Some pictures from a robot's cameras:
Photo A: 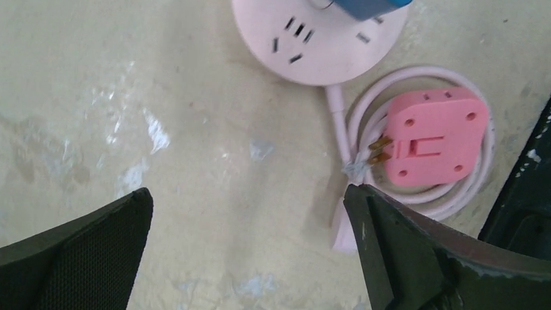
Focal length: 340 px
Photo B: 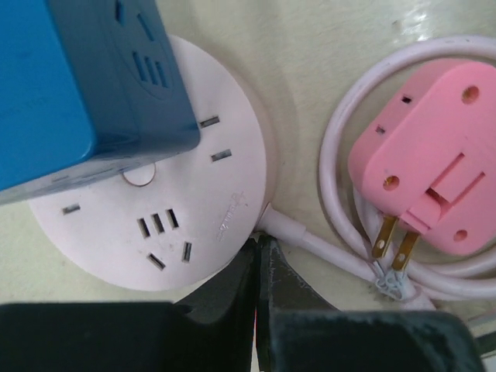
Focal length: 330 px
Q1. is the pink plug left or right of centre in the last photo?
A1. right

